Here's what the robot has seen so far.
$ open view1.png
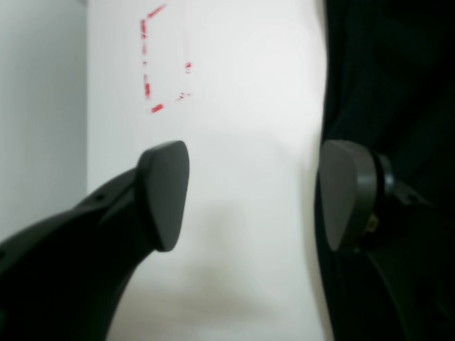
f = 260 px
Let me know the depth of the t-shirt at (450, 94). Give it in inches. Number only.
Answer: 5.8
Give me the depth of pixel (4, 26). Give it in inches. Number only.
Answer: 22.6
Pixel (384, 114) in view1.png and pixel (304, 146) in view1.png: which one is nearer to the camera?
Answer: pixel (384, 114) in view1.png
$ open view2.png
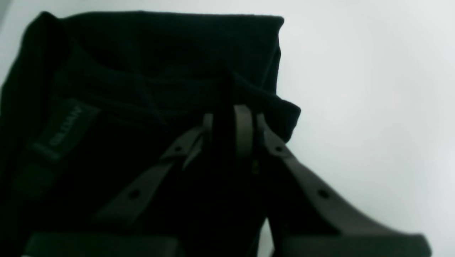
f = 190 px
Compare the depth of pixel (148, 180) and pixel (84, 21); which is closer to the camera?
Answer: pixel (148, 180)
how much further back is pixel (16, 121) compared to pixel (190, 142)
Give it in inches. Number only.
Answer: 2.7
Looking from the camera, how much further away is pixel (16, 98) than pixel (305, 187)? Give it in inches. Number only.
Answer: 3.8
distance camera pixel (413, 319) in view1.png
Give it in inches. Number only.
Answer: 2.5
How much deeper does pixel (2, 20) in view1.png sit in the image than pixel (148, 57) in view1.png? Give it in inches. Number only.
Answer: 7.6
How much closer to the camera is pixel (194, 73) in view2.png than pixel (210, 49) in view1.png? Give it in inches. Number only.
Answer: 6.0
